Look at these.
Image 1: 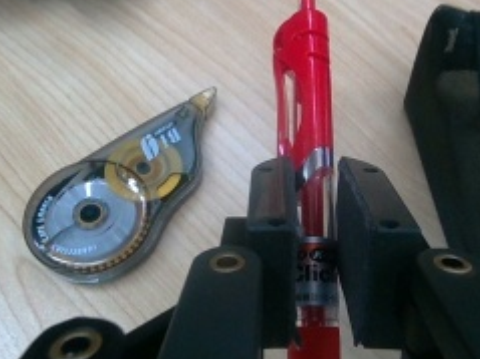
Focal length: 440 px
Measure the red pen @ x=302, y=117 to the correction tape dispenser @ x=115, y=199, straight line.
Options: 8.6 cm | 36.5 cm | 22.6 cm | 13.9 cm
8.6 cm
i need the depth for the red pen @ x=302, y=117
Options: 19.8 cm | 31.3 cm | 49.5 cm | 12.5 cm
12.5 cm
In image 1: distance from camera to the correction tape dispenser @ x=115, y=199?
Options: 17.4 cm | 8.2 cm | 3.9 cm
17.4 cm
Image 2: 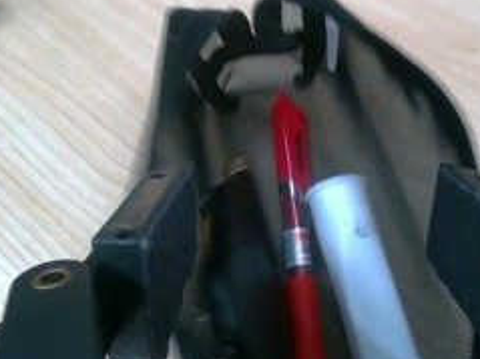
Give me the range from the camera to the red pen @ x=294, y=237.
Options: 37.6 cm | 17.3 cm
17.3 cm
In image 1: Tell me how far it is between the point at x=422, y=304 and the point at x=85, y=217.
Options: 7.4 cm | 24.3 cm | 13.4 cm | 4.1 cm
13.4 cm
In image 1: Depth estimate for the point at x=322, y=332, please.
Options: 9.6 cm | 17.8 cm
9.6 cm
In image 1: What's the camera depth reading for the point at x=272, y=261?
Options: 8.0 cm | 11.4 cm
8.0 cm
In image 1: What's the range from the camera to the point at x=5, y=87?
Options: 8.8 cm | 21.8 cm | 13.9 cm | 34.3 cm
21.8 cm
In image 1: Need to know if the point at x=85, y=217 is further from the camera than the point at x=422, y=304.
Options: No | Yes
Yes
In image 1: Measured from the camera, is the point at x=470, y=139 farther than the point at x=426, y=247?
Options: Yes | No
Yes
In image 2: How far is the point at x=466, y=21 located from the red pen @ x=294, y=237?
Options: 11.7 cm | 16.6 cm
16.6 cm
